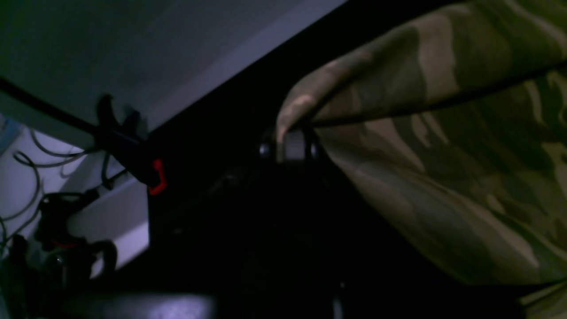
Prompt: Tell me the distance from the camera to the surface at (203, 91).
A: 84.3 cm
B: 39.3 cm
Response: B

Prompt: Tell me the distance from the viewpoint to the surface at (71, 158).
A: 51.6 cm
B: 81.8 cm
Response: A

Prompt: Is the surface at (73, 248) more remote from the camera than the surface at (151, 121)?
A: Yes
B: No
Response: B

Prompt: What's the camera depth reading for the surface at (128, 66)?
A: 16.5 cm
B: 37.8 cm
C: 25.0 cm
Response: B

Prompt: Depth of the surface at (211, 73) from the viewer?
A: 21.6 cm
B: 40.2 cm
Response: B

